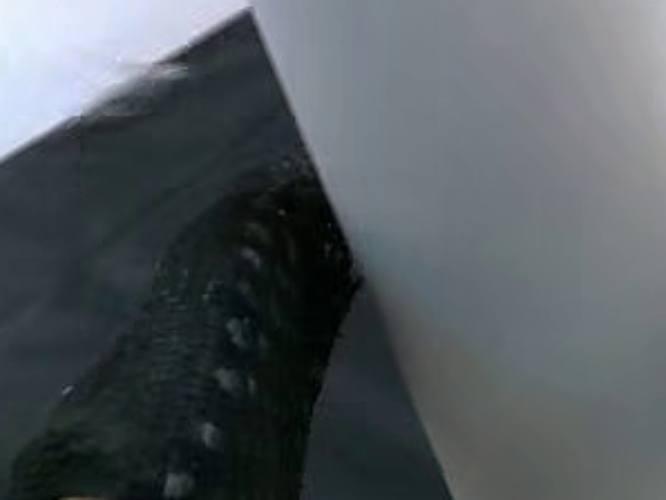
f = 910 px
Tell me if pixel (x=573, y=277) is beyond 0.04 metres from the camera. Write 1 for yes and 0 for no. 1
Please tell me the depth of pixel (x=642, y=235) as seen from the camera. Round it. 0.07 metres
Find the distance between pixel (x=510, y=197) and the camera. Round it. 0.07 metres
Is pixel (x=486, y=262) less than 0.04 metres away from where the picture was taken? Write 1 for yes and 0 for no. 0
